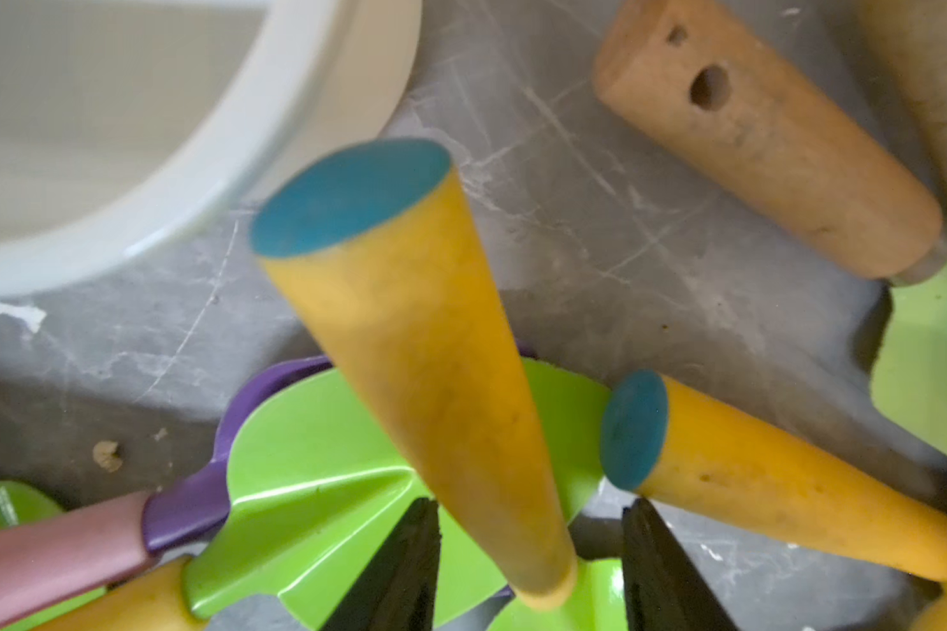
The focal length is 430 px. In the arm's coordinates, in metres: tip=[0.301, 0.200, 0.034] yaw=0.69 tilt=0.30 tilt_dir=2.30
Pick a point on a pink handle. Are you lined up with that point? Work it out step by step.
Pink handle: at (32, 554)
Where the gripper would land: (520, 521)
Gap right in the image ≈ -0.105 m
Gap up in the image ≈ -0.006 m
Image right, in the arm's axes = (cos(yaw), sin(yaw)) = (cos(0.69), sin(0.69)) = (0.771, 0.637)
Image up, in the arm's axes = (-sin(yaw), cos(yaw)) = (-0.637, 0.771)
Move = gap right × image right + gap up × image up = -0.105 × (0.771, 0.637) + (-0.006) × (-0.637, 0.771) = (-0.077, -0.072) m
Goal = tip + move = (0.301, 0.200) + (-0.077, -0.072) = (0.224, 0.128) m
Distance to move = √((-0.077)² + (-0.072)²) = 0.105 m
Lined up (within 0.02 m)? 0.105 ≥ 0.02, so no
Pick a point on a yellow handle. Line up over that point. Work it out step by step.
Yellow handle: at (134, 623)
Where the gripper would land: (520, 521)
Gap right in the image ≈ -0.079 m
Gap up in the image ≈ -0.016 m
Image right, in the arm's axes = (cos(yaw), sin(yaw)) = (cos(0.69), sin(0.69)) = (0.771, 0.637)
Image up, in the arm's axes = (-sin(yaw), cos(yaw)) = (-0.637, 0.771)
Move = gap right × image right + gap up × image up = -0.079 × (0.771, 0.637) + (-0.016) × (-0.637, 0.771) = (-0.051, -0.063) m
Goal = tip + move = (0.301, 0.200) + (-0.051, -0.063) = (0.250, 0.137) m
Distance to move = √((-0.051)² + (-0.063)²) = 0.081 m
Lined up before moving (within 0.02 m)? 0.081 ≥ 0.02, so no
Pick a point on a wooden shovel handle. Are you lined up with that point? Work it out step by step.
Wooden shovel handle: at (691, 79)
Where the gripper would land: (520, 521)
Gap right in the image ≈ 0.028 m
Gap up in the image ≈ 0.084 m
Image right, in the arm's axes = (cos(yaw), sin(yaw)) = (cos(0.69), sin(0.69)) = (0.771, 0.637)
Image up, in the arm's axes = (-sin(yaw), cos(yaw)) = (-0.637, 0.771)
Move = gap right × image right + gap up × image up = 0.028 × (0.771, 0.637) + 0.084 × (-0.637, 0.771) = (-0.032, 0.083) m
Goal = tip + move = (0.301, 0.200) + (-0.032, 0.083) = (0.269, 0.283) m
Distance to move = √((-0.032)² + 0.083²) = 0.089 m
Lined up (within 0.02 m)? 0.089 ≥ 0.02, so no
